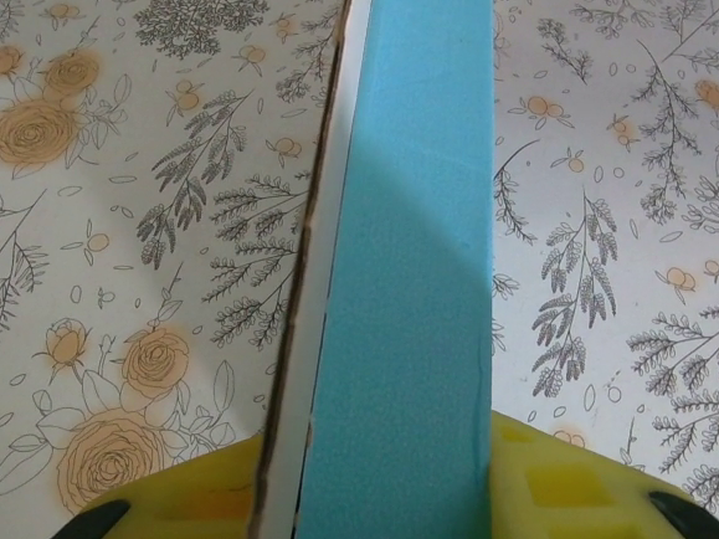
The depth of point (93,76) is 27 centimetres.
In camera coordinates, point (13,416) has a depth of 19 centimetres.
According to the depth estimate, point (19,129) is 25 centimetres from the camera.
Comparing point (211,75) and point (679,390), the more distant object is point (211,75).
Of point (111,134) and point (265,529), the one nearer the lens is point (265,529).
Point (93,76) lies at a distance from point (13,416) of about 18 centimetres.
